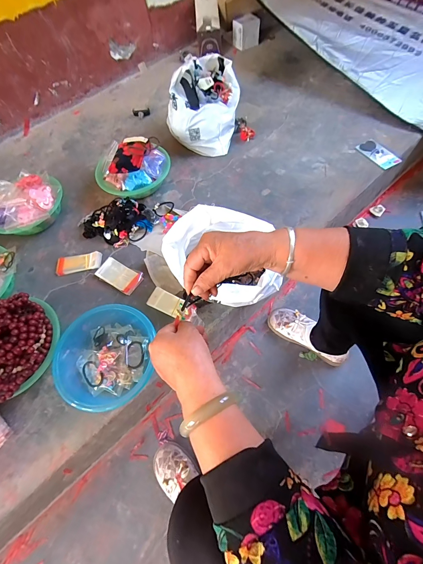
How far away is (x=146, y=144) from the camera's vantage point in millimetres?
865

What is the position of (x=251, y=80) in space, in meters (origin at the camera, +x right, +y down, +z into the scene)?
(0.181, -0.913, 1.224)

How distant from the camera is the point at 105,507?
0.677 m

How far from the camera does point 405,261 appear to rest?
316 millimetres

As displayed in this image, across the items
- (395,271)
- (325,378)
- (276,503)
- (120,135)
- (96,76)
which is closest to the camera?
(276,503)

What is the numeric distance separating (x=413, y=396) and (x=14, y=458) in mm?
744

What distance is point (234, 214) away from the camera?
0.640 metres

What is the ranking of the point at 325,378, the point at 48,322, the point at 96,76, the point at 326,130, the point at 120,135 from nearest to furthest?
the point at 48,322, the point at 325,378, the point at 326,130, the point at 120,135, the point at 96,76

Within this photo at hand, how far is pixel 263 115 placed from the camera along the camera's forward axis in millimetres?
1071

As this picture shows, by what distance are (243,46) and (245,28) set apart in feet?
0.293

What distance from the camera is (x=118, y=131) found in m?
1.116

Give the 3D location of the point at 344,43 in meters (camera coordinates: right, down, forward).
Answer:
(0.542, -0.974, 1.102)

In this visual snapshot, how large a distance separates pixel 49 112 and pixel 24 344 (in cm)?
112.1

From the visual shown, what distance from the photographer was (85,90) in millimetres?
1247

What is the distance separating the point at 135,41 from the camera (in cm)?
127.3

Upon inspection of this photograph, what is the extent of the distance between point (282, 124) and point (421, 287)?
94.2cm

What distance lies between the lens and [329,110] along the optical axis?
3.506 feet

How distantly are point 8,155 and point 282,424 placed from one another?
4.577ft

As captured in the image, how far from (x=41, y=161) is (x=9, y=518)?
3.646ft

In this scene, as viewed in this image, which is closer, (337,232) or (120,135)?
(337,232)

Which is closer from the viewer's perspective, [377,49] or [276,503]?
[276,503]

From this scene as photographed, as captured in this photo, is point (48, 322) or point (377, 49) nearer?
point (48, 322)

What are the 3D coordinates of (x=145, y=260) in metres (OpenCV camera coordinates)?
(-0.189, -0.060, 0.771)
